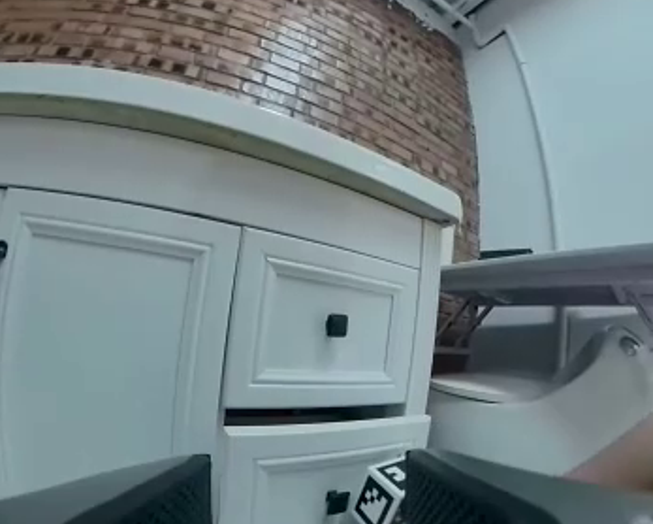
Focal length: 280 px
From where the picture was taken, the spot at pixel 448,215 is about 46.6 centimetres away.
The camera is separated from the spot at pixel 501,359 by 97.7 centimetres.
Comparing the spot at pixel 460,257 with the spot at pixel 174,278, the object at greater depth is the spot at pixel 460,257.
